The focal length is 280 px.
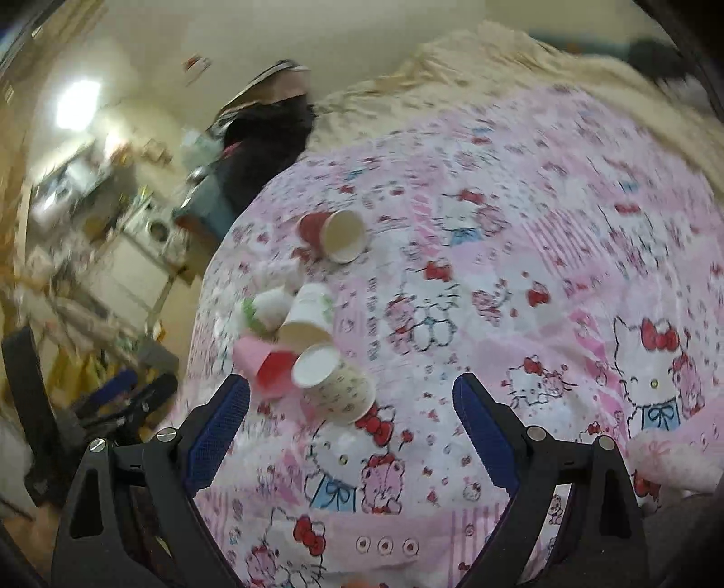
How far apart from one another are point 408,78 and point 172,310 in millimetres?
2420

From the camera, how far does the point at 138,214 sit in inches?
85.46

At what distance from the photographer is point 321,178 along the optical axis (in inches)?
28.59

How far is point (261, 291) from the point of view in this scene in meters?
0.44

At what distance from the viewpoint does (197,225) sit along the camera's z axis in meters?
0.60

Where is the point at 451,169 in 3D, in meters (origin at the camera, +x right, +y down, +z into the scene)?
(0.198, -0.256, 0.476)

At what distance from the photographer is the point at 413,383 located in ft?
0.93

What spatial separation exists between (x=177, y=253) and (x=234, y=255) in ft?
1.52

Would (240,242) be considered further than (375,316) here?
Yes

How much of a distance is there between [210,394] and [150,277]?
8.554 ft

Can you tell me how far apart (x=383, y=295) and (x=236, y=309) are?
0.718 feet

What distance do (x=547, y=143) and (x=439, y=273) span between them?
397mm

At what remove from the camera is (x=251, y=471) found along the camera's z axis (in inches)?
10.65

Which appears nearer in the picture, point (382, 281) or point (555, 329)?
point (555, 329)

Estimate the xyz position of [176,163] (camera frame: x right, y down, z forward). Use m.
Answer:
(-2.106, -1.665, 2.586)

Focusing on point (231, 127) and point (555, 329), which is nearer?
point (555, 329)

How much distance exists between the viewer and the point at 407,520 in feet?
0.59

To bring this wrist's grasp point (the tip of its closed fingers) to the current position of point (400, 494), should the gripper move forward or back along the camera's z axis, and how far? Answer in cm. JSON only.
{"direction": "forward", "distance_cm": 7.3}

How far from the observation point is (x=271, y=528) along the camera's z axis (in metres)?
0.22

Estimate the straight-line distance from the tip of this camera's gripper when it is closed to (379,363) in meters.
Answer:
0.20

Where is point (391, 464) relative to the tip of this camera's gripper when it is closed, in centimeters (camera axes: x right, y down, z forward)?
(3.8, 11.8, 10.0)

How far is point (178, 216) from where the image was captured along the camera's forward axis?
571 millimetres

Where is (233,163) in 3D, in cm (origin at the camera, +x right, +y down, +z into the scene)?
(-37.4, -43.8, 75.7)

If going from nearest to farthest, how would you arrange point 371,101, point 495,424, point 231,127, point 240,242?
1. point 495,424
2. point 240,242
3. point 231,127
4. point 371,101

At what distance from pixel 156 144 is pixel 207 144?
2.18 m

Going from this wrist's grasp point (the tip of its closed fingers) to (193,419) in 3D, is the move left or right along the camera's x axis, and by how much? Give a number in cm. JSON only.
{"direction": "left", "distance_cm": 5.5}

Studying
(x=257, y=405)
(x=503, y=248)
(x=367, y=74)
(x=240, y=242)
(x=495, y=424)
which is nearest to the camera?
(x=495, y=424)
